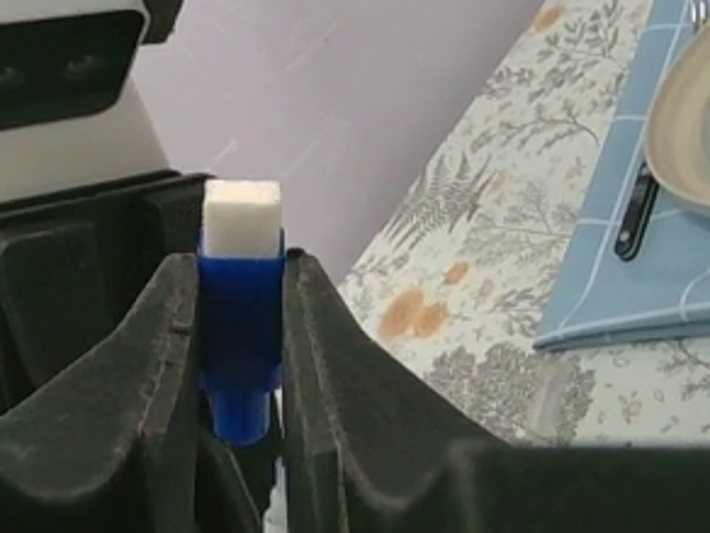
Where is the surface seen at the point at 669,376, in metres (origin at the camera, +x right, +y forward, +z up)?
(0.150, 0.487, -0.051)

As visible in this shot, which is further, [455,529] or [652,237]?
[652,237]

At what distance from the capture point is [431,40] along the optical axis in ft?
2.810

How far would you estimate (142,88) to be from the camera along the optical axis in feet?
2.517

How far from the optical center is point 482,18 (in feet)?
2.858

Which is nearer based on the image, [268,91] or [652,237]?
[652,237]

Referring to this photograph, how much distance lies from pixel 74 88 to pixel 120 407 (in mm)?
138

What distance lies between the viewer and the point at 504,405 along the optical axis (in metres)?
0.567

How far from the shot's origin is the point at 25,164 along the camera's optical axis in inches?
8.43

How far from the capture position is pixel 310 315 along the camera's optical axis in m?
0.116

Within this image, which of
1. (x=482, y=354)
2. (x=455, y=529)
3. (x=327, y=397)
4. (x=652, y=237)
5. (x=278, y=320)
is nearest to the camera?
(x=455, y=529)

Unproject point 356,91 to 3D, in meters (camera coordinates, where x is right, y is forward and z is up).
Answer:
(0.000, 0.838, 0.155)

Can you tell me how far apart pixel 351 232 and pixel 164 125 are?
194 millimetres

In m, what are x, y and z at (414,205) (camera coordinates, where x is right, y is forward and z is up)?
(0.048, 0.806, 0.052)

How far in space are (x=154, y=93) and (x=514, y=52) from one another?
316 mm

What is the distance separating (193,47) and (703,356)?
18.86 inches

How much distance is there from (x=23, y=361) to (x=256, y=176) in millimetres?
628

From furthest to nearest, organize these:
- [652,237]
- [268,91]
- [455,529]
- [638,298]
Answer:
[268,91], [652,237], [638,298], [455,529]

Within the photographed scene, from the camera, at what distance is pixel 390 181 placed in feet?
2.840

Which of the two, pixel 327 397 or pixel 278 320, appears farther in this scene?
pixel 278 320

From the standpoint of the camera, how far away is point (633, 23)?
0.711m

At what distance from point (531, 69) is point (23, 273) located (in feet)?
2.169

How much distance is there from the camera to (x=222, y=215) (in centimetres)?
13.8
